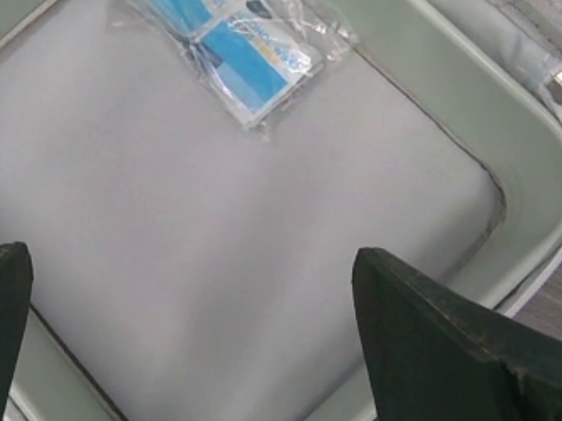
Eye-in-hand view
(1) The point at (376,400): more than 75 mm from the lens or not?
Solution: yep
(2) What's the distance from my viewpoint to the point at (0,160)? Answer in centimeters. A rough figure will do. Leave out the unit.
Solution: 32
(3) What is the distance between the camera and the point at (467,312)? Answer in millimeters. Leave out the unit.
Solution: 107
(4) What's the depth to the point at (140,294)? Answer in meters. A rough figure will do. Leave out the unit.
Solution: 0.31
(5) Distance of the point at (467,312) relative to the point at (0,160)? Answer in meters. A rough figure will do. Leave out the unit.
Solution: 0.27
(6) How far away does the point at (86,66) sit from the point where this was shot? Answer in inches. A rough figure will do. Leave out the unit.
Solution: 13
